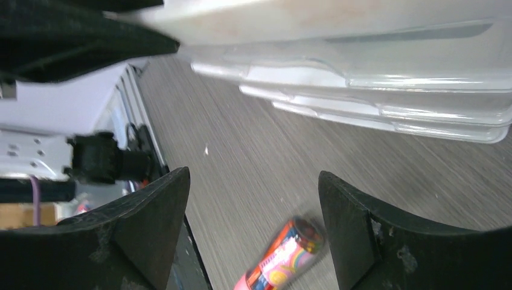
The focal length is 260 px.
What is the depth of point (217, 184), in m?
0.403
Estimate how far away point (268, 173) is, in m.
0.344
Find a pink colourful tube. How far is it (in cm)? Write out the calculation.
Location: (284, 254)
Edges: (266, 249), (298, 275)
Size in the image = sqrt((298 - 266)**2 + (275 - 249)**2) = 41 px
True size ~ 4.2 cm
Depth = focal length * true size / size in the image = 260 * 4.2 / 41 = 26.6 cm
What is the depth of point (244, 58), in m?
0.172
